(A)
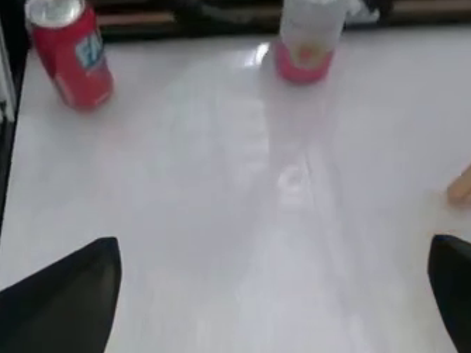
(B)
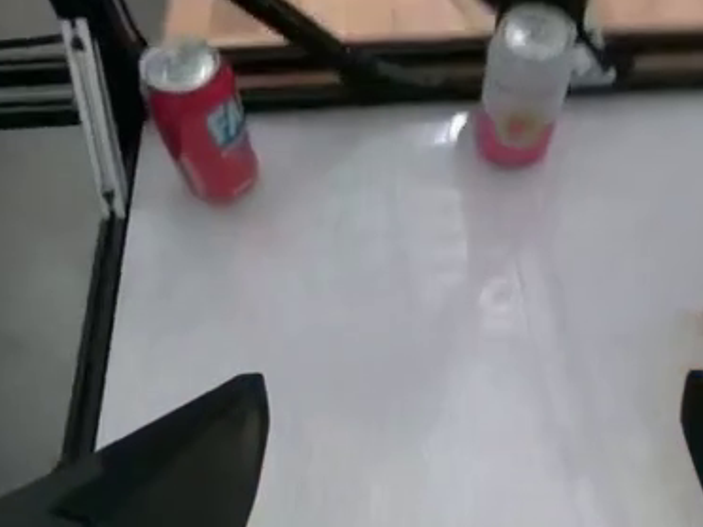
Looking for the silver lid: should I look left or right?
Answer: left
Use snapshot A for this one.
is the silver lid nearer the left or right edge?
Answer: left
